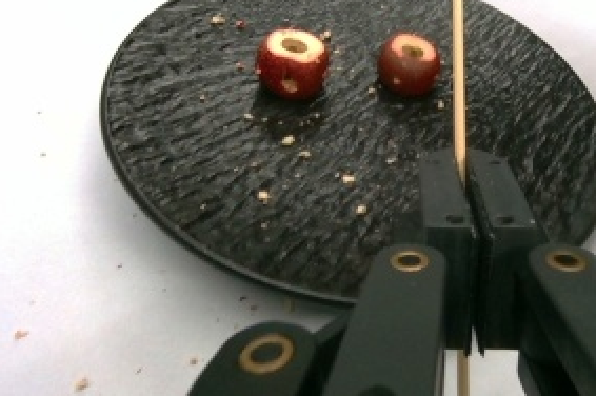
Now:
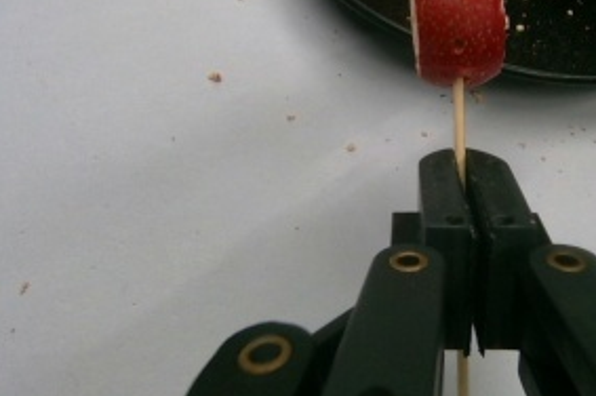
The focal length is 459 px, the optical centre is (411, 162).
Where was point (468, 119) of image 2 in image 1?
hidden
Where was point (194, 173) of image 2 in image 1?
out of view
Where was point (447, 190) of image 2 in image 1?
on the gripper
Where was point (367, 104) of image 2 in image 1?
[141, 309]
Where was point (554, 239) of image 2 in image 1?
out of view
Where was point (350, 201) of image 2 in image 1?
out of view
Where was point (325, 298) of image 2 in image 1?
out of view
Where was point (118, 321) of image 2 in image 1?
out of view
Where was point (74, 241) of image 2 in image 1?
out of view
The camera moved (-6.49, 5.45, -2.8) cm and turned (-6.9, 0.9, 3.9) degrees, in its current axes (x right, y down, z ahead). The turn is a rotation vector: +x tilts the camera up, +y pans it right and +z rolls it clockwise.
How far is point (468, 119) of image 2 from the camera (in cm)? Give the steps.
In image 1: hidden, so can't triangulate
Depth ≈ 17.3 cm
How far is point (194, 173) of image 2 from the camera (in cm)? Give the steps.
In image 1: out of view, so can't triangulate
Depth ≈ 13.9 cm
